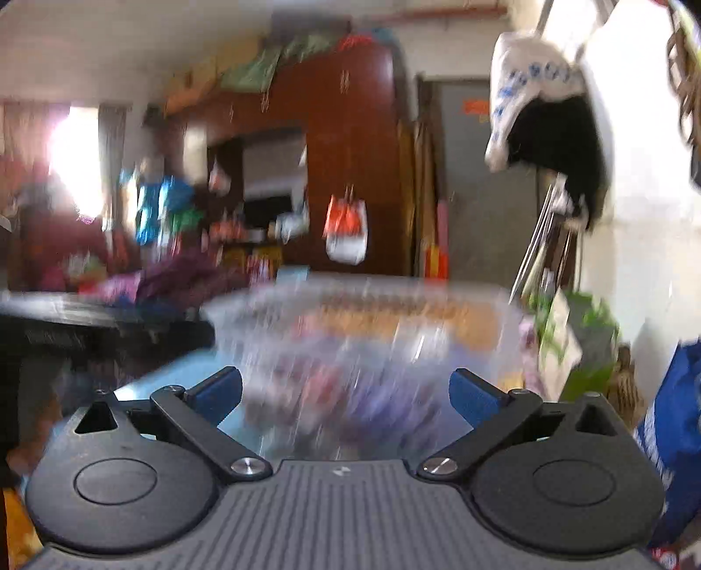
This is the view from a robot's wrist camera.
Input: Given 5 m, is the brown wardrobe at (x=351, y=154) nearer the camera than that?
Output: yes
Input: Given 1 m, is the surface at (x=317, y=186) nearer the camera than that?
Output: no
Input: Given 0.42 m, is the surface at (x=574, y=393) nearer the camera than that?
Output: no
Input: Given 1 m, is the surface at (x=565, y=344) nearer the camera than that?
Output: yes
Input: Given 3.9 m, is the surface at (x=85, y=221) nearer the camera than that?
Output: yes
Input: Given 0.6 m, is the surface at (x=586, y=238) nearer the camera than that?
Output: no
